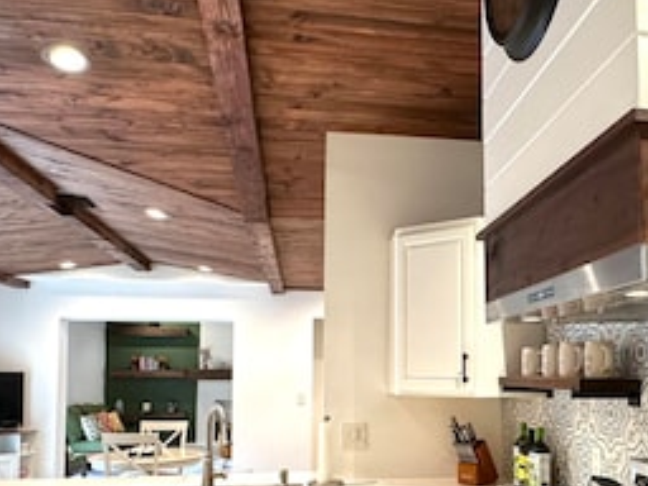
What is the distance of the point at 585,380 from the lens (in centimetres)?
185

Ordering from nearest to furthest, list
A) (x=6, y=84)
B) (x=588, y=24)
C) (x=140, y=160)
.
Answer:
1. (x=588, y=24)
2. (x=6, y=84)
3. (x=140, y=160)

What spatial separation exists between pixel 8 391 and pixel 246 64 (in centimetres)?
633

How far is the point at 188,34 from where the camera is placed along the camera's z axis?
2.97 metres

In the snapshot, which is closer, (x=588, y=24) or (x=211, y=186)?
(x=588, y=24)

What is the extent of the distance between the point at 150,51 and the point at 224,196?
160 cm

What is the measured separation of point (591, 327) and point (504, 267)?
0.68 metres

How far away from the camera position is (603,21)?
1.18 metres

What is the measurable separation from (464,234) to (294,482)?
137cm

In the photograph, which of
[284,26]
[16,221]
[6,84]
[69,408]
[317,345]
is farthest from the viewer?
[69,408]

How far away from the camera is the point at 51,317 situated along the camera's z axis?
8.38 m

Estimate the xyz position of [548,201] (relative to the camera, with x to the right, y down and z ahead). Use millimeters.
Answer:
(466, -82, 1395)

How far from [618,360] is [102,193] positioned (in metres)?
3.82

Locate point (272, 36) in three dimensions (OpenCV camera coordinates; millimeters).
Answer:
(-170, -778, 2918)

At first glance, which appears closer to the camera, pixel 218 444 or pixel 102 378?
pixel 218 444

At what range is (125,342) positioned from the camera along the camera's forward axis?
10.1 m

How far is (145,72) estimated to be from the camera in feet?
10.7

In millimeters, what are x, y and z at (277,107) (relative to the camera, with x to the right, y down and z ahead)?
(-183, -603, 3437)

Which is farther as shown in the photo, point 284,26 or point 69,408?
point 69,408

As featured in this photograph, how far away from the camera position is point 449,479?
120 inches

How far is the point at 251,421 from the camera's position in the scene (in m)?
7.85

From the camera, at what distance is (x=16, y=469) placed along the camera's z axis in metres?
7.66

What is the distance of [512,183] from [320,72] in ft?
5.16
